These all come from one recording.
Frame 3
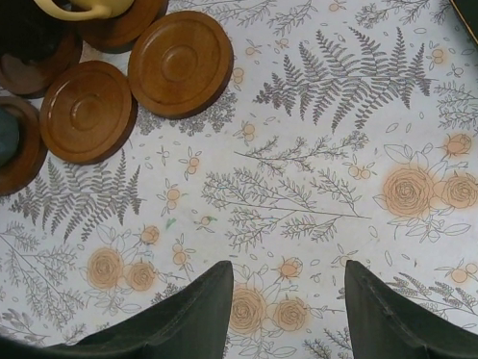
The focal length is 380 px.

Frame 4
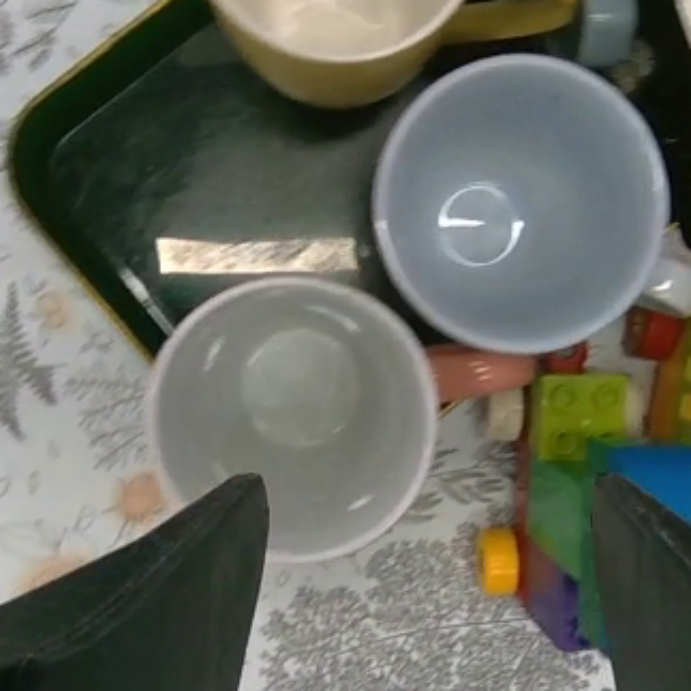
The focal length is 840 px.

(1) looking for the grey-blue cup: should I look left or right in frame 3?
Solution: Left.
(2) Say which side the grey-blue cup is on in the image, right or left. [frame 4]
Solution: Right.
